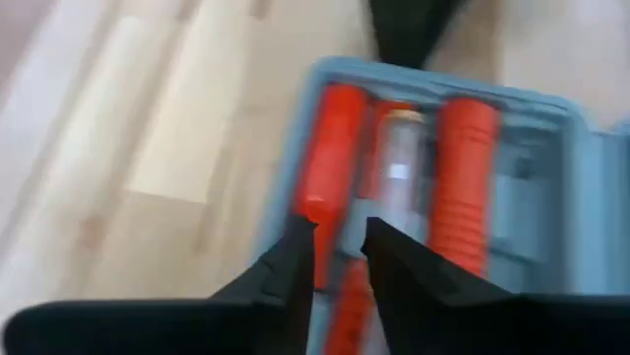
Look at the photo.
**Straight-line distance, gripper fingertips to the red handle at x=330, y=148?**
It's 3 cm.

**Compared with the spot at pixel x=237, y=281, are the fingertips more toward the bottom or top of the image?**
The fingertips are nearer the top of the image than the spot at pixel x=237, y=281.

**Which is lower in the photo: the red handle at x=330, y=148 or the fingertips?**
In the photo, the fingertips appear lower than the red handle at x=330, y=148.

